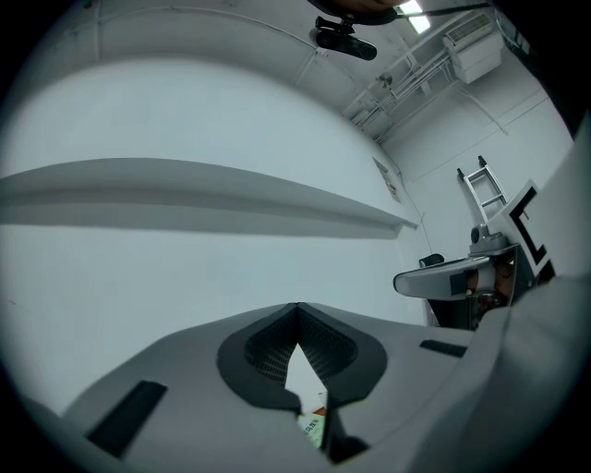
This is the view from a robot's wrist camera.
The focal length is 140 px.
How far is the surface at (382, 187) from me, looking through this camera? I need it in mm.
1142 millimeters
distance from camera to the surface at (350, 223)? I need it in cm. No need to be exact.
93 centimeters
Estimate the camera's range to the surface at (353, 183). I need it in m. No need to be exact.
0.81 meters
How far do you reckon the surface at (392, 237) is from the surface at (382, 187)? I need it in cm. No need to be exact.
52 centimeters
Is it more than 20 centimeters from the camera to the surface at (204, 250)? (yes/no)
yes
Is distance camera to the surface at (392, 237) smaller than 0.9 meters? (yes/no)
no
